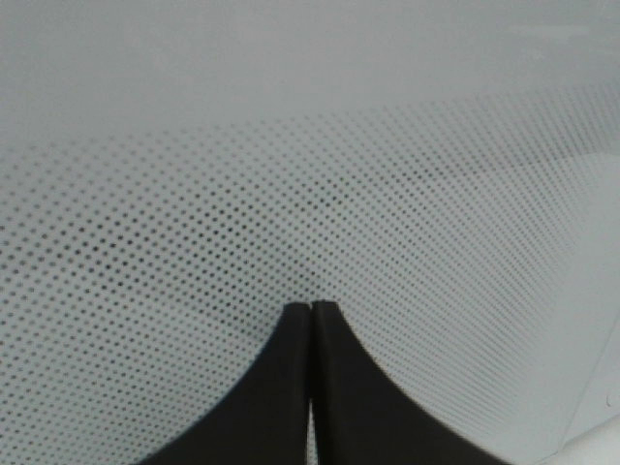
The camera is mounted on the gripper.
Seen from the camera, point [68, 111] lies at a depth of 0.10 m.
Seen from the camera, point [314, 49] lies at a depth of 0.12 m.
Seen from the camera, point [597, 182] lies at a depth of 0.18 m.
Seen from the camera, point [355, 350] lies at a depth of 0.09 m.
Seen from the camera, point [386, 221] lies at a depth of 0.15 m.
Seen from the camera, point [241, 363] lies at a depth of 0.14 m.
